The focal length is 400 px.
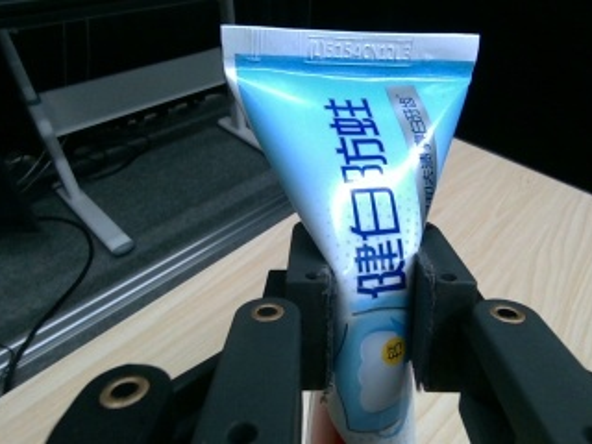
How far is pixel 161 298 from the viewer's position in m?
0.372

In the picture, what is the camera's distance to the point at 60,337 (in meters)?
1.103

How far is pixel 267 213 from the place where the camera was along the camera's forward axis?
1.493 metres

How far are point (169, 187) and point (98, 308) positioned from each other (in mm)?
575

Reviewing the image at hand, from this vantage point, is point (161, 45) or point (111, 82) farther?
point (161, 45)

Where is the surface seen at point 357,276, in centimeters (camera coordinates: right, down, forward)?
(1.3, 1.1, 8.3)

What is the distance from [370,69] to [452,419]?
28.2 cm

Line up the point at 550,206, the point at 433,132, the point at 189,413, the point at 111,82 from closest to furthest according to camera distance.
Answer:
the point at 189,413 → the point at 433,132 → the point at 550,206 → the point at 111,82

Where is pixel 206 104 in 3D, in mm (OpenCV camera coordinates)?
(-468, -621, 2150)

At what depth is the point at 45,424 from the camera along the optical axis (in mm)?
292

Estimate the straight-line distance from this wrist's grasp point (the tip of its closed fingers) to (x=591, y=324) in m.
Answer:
0.357

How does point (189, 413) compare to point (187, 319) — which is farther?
point (187, 319)

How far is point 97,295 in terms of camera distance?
1.210 meters

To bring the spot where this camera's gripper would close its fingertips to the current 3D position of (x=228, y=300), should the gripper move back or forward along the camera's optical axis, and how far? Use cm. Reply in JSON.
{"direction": "forward", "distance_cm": 25.9}

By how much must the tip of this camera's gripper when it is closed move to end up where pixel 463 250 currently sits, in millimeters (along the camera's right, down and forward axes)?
(161, 24, 307)

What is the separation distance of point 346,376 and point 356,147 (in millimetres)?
50

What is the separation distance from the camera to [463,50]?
91mm

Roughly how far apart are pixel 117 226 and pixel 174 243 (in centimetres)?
22.7

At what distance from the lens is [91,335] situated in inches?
43.62

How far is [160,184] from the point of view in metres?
1.625

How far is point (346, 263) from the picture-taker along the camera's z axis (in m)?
0.083

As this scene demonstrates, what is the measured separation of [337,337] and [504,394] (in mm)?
36

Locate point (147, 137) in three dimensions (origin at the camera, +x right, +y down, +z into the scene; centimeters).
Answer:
(-68.0, -38.8, 189.2)

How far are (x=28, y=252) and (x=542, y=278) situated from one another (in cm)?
145.2

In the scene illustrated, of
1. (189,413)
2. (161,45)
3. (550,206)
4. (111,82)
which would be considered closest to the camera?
(189,413)

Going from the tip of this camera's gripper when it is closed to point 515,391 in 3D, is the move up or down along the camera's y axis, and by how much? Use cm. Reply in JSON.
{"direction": "down", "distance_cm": 1.7}
